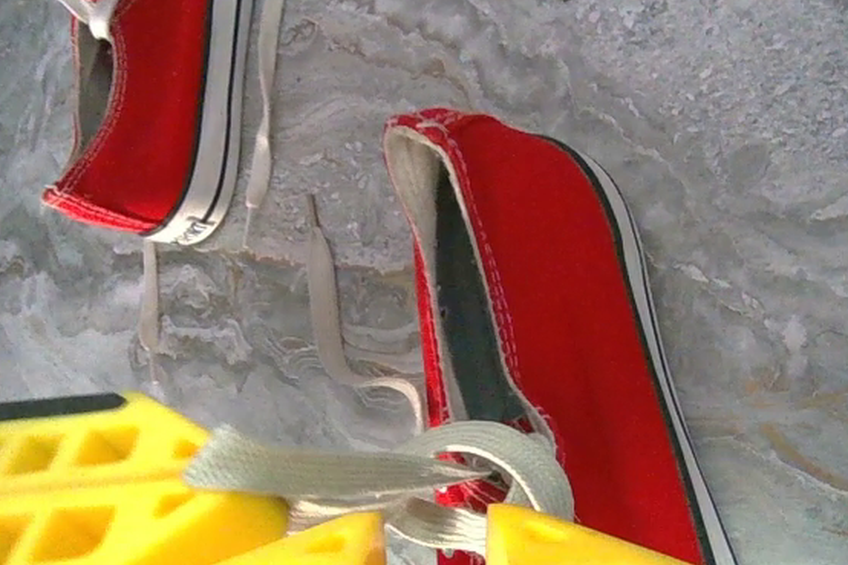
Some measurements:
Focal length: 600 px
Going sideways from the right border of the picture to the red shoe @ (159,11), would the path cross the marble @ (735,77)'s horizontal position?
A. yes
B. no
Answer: A. yes
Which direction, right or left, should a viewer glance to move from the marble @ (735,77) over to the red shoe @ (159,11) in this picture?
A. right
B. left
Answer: B. left
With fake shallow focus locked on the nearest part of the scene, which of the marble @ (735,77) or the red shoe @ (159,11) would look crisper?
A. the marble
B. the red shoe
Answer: A. the marble
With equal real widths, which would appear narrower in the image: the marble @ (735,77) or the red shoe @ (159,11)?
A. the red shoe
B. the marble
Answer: A. the red shoe
